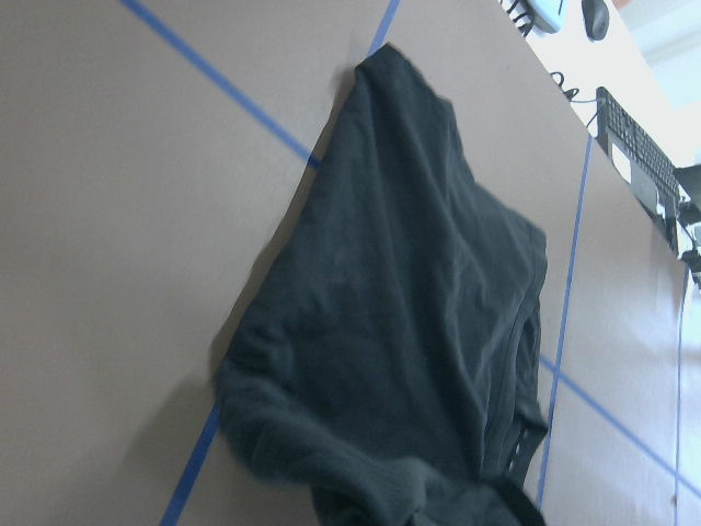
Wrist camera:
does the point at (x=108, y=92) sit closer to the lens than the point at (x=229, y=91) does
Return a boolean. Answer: true
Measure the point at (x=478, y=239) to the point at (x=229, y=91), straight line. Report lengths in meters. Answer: Looks like 0.285 m.
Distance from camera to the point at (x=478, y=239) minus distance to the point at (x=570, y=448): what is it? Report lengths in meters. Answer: Roughly -0.092 m.
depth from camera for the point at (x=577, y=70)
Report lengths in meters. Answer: Roughly 1.066 m.
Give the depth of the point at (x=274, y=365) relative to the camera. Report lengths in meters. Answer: Depth: 0.339 m.
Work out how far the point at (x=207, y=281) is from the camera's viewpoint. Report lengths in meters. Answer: That's 0.335 m.
